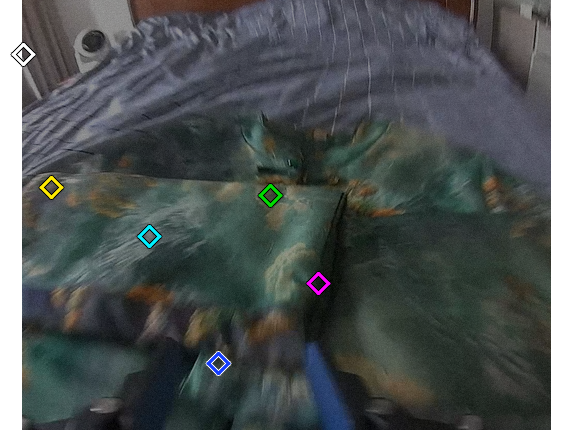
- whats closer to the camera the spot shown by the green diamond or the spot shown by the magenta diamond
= spot shown by the magenta diamond
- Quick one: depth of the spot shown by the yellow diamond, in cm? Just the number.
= 27
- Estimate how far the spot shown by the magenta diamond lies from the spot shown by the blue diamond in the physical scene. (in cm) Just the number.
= 7
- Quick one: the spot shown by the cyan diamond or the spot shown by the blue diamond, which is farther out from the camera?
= spot shown by the cyan diamond
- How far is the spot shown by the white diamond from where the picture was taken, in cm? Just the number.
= 134
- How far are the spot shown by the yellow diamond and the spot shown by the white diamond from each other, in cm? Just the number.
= 207
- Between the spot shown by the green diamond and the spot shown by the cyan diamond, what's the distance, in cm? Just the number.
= 10
